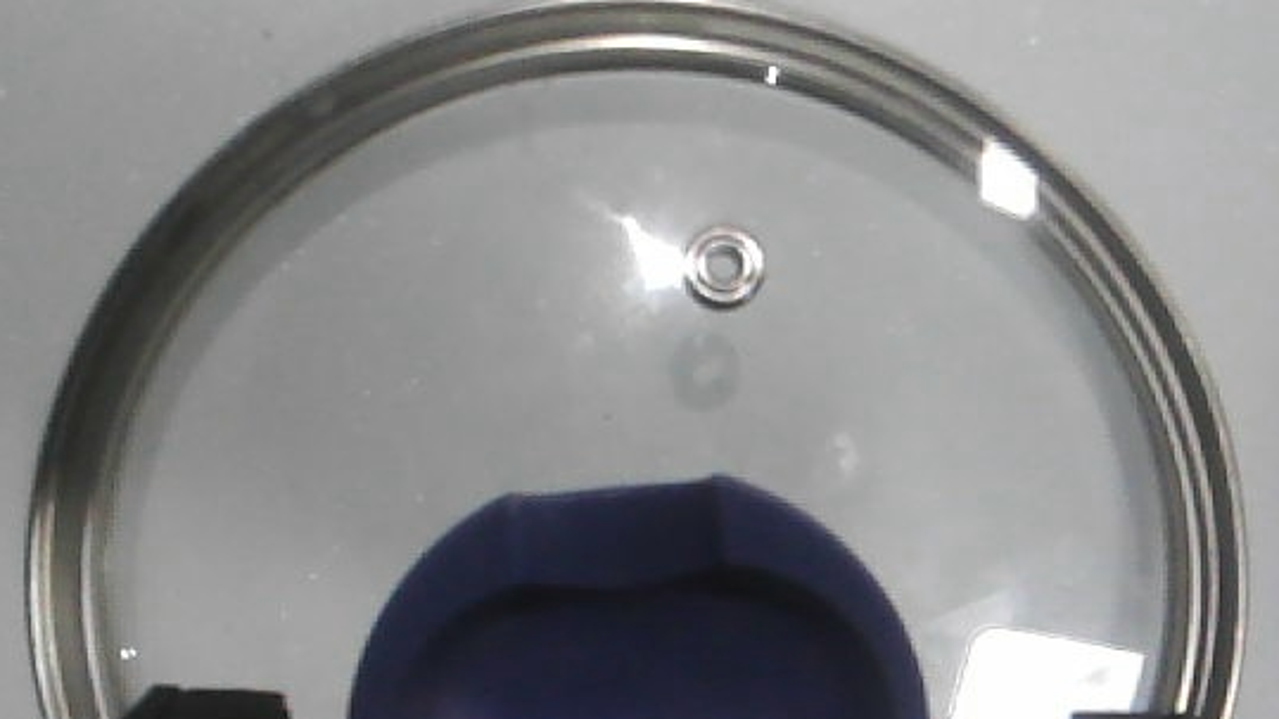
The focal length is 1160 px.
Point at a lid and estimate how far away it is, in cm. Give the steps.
Pixel: (561, 255)
Edges: (29, 564), (1237, 564)
Span in the image = 1237 − 29 = 1208 px
Real span ≈ 18.1 cm
Depth = focal length × real span / span in the image = 1160 × 18.1 / 1208 = 17.4 cm
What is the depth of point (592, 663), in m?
0.130
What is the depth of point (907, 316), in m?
0.173
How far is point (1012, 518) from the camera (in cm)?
17.9
